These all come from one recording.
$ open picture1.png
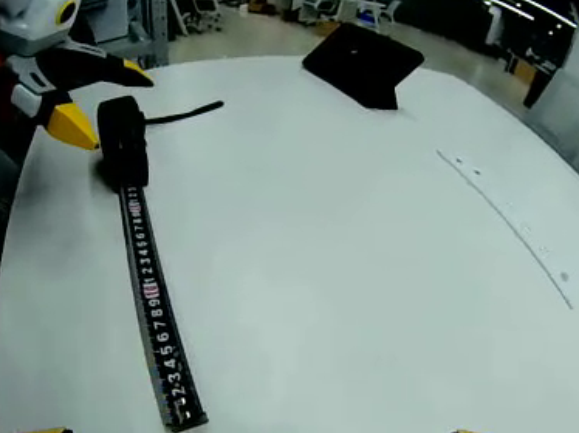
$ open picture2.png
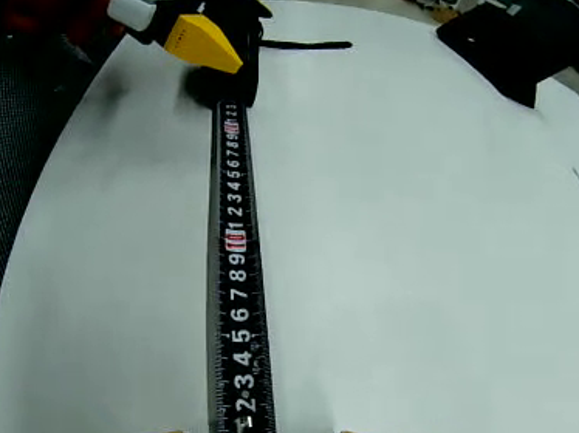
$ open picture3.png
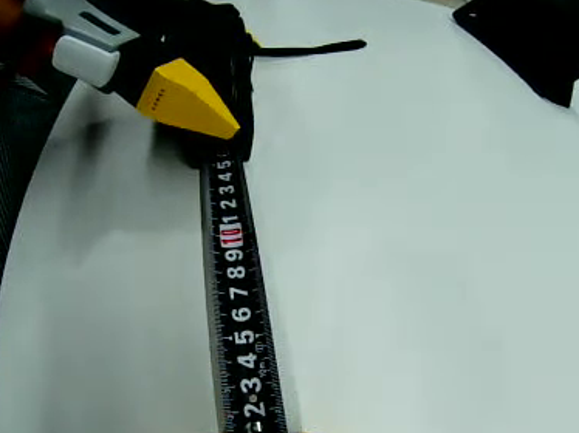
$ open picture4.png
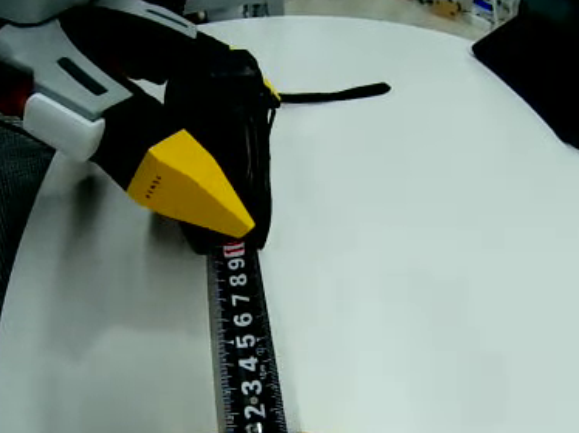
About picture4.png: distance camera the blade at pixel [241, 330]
124mm from the camera.

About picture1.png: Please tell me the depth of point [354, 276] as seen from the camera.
267mm or so.

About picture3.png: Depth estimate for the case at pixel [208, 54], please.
171mm.

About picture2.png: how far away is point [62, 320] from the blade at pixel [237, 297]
Best guess: 94mm.

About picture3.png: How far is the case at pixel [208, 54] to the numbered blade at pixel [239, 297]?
Close to 138mm.

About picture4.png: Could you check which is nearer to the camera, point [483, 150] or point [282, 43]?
Point [483, 150].

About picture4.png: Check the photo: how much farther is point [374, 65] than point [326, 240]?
Point [374, 65] is farther by 138mm.

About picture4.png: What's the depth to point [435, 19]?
About 2867mm.

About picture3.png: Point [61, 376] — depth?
Depth: 117mm.

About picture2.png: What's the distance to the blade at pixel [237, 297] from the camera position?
The depth is 143mm.

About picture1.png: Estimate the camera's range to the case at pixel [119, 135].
About 289mm.

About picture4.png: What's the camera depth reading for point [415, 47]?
366mm from the camera.

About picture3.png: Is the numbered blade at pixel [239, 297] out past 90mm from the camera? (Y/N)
Y.

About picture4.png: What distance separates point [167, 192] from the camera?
Depth: 119mm.

